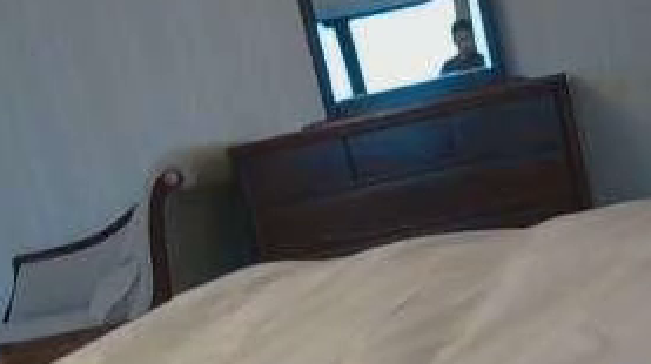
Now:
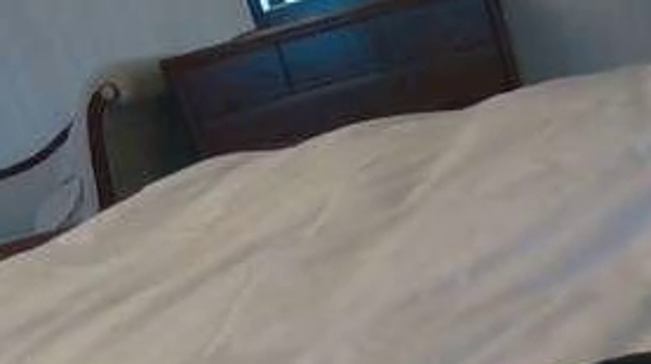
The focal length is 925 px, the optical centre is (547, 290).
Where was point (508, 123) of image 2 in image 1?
[563, 262]
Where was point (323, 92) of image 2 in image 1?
[387, 187]
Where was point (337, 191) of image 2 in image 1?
[357, 344]
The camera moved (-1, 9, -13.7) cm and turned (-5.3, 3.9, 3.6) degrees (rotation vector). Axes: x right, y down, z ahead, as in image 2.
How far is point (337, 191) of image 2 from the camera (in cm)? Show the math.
Same point in image 1: (357, 344)
Lens distortion: small
Without the rotation = (357, 344) rotated by (5.3, -3.9, -3.6) degrees = (292, 273)
Parallax in y = 273 - 191 = 82 px
Pixels from centre = 273 - 290 = -17 px
Depth = (focal length · move down - pixels from centre · move ahead) / parallax = (925 · 9 - (-17) · (-13.7)) / 82 = (8325 - 232.9) / 82 = 8092.1 / 82 = 98.7 cm
